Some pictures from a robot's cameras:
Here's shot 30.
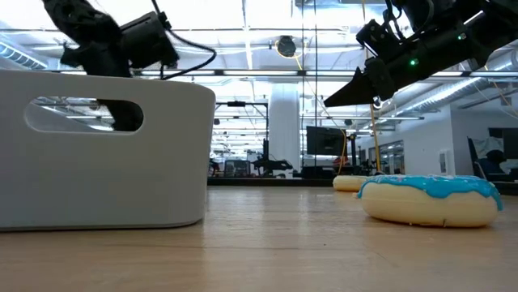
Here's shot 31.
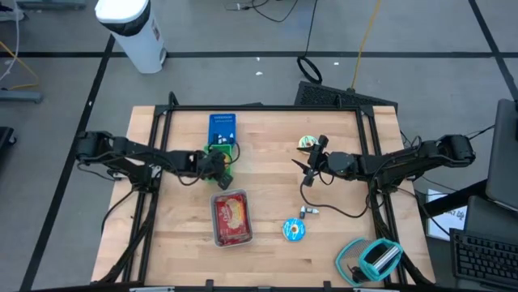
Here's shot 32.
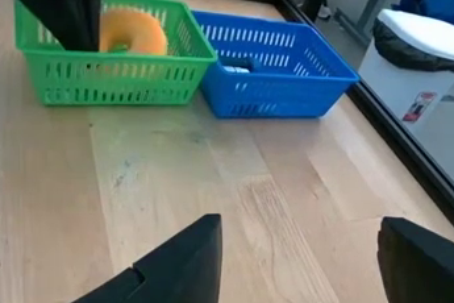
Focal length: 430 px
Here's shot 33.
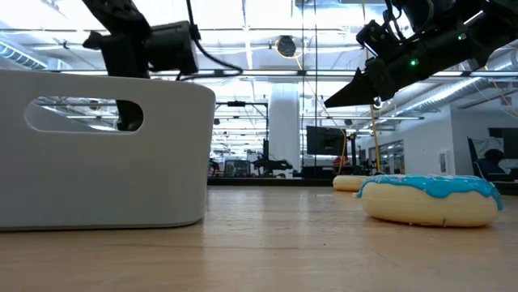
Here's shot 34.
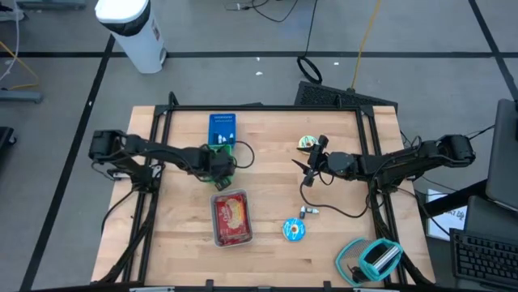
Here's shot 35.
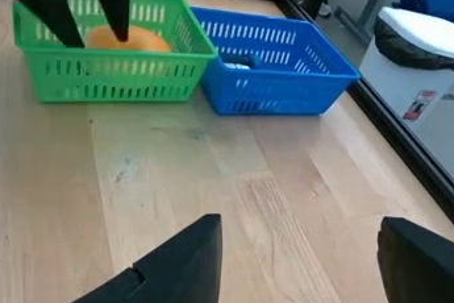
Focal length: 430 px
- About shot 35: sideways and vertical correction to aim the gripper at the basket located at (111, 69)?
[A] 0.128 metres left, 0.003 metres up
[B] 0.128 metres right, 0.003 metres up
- [A] 0.128 metres left, 0.003 metres up
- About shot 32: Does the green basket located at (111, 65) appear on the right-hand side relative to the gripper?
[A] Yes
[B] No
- [B] No
